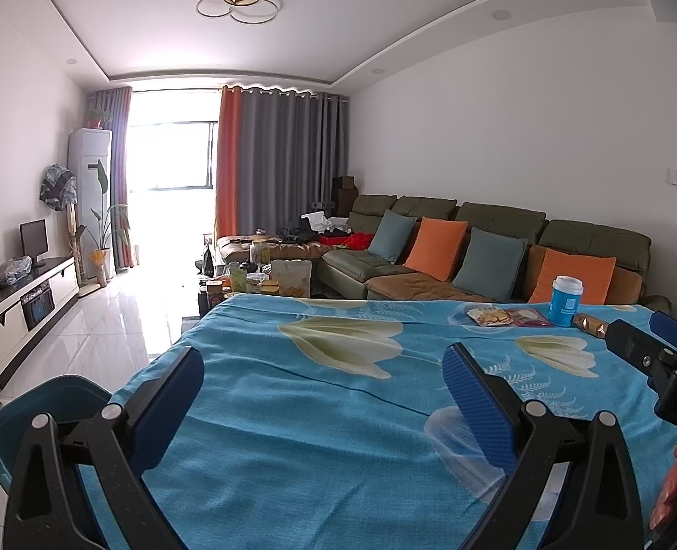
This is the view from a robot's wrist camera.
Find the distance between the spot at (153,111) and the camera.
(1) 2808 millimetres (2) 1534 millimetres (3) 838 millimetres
(1) 2808 millimetres
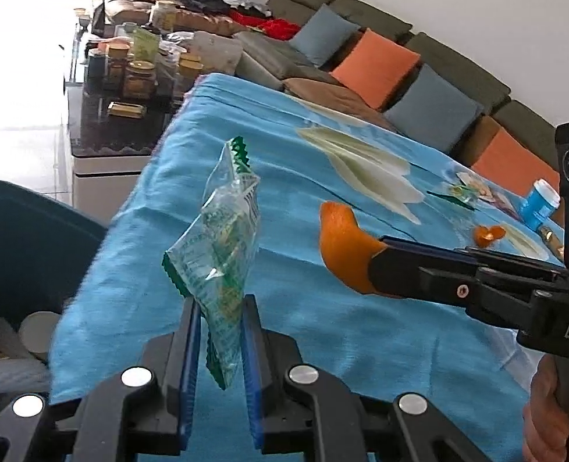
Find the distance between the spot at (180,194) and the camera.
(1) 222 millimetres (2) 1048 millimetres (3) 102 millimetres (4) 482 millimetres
(1) 222 millimetres
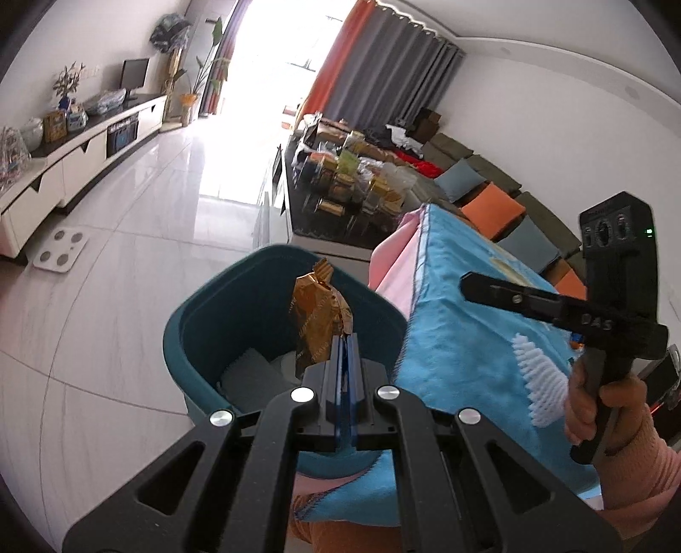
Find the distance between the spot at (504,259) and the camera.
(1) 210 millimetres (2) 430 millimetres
(2) 430 millimetres
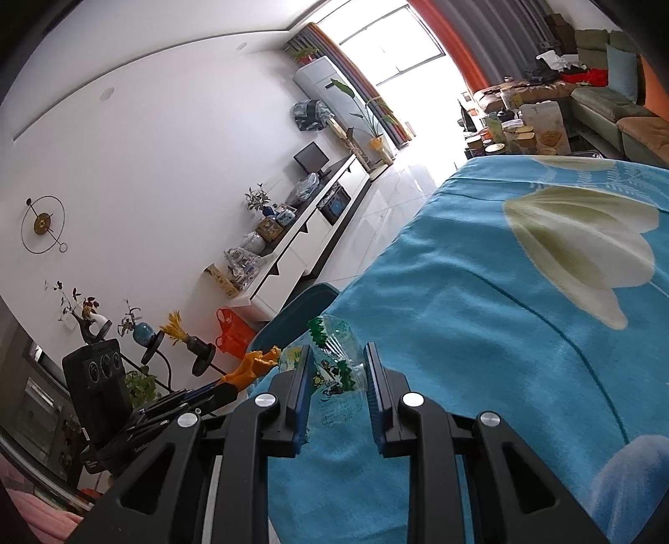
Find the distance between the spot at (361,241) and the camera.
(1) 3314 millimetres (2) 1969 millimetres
(2) 1969 millimetres
